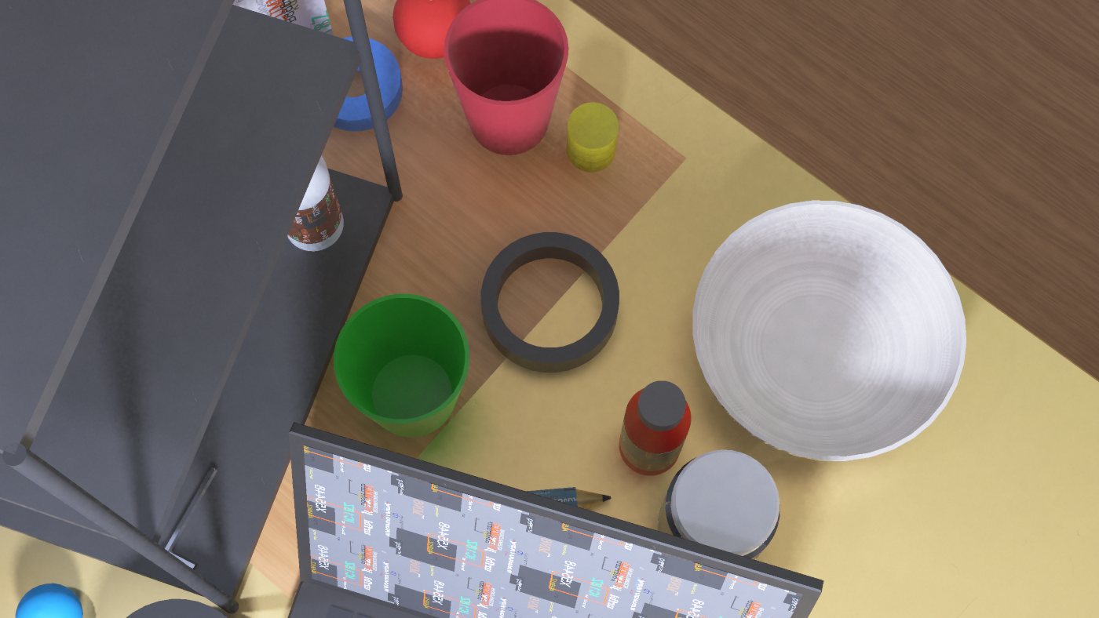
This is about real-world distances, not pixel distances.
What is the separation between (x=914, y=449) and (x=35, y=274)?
656mm

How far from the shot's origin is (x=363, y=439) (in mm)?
1073

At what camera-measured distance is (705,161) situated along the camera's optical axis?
1.144m

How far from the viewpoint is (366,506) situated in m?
0.918

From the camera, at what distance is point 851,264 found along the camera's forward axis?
1104mm

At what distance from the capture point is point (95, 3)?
0.670m

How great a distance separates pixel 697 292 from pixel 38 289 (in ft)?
1.734

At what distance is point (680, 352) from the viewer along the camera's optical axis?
1.096m

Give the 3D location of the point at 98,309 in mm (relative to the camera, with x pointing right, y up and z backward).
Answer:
(-254, 0, -858)

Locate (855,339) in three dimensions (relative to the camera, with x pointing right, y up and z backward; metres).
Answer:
(0.220, -0.022, -1.096)

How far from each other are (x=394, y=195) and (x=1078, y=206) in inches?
52.46

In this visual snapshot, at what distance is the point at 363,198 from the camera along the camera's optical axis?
1.119 metres

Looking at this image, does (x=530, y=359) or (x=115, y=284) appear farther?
(x=530, y=359)

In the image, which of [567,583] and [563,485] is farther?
[563,485]

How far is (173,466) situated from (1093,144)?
66.58 inches

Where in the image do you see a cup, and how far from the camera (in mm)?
(403,363), 1087 mm

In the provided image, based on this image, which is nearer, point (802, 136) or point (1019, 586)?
point (1019, 586)

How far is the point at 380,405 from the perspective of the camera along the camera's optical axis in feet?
3.534
